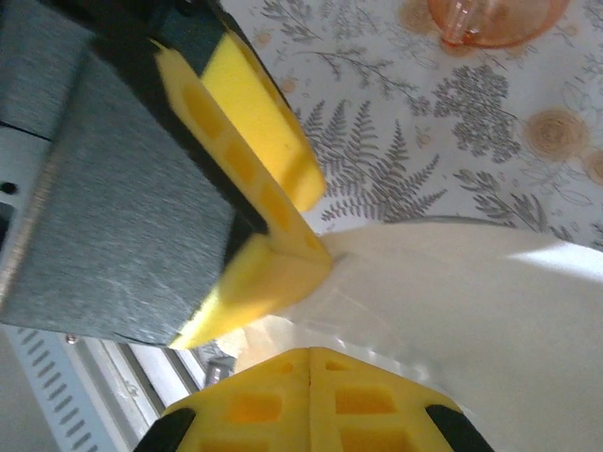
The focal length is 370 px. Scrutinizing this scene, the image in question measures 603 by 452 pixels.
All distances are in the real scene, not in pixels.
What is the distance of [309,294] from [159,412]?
0.786 feet

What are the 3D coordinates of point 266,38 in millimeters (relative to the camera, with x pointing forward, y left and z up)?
(335, 35, 172)

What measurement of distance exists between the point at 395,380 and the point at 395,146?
24.1cm

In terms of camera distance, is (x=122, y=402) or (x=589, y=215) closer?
(x=589, y=215)

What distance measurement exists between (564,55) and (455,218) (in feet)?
0.509

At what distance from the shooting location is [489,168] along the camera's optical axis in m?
0.270

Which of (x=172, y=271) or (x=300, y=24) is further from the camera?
(x=300, y=24)

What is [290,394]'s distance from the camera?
69 millimetres

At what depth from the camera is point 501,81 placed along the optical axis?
0.929 ft

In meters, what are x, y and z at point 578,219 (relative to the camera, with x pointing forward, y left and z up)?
(0.250, -0.188, 0.004)

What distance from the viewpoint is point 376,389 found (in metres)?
0.071

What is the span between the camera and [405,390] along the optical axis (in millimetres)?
69

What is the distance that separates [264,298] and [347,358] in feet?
0.077

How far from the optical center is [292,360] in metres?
0.082

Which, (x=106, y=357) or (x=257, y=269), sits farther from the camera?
(x=106, y=357)

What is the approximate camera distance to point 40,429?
0.953 feet

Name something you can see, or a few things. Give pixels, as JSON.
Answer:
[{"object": "orange translucent glass vessel", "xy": [490, 19]}]

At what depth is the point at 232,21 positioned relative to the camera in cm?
12.2
